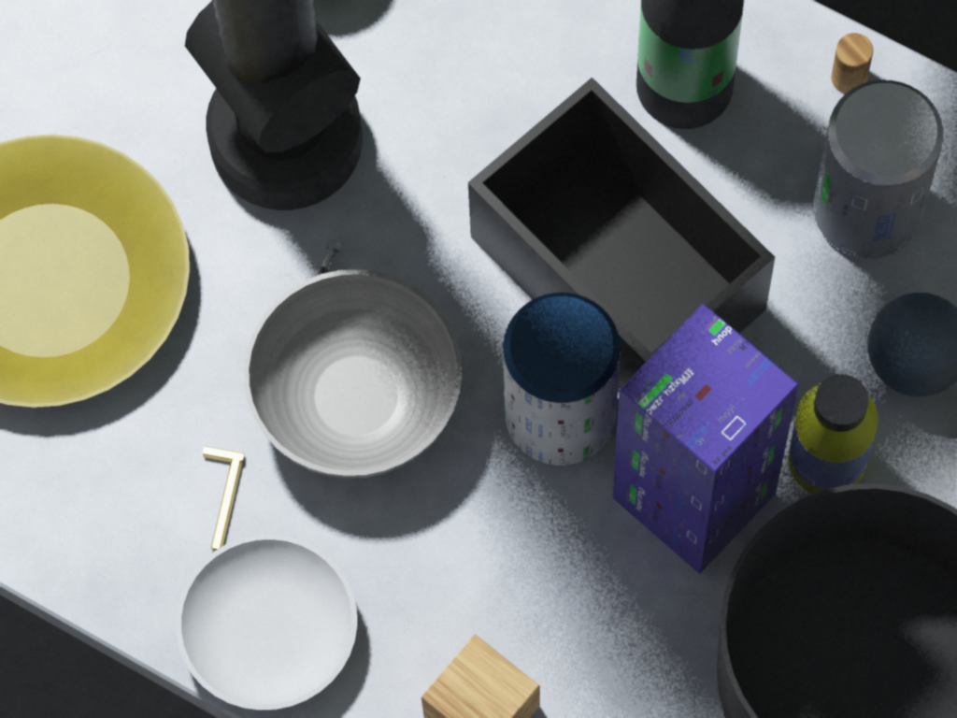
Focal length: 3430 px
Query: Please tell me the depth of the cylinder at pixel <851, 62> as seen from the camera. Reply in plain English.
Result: It's 2.07 metres away.
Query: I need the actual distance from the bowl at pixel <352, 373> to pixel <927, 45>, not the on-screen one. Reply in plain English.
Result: roughly 0.99 metres
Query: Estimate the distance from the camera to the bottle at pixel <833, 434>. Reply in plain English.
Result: The bottle at pixel <833, 434> sits about 1.94 metres away.
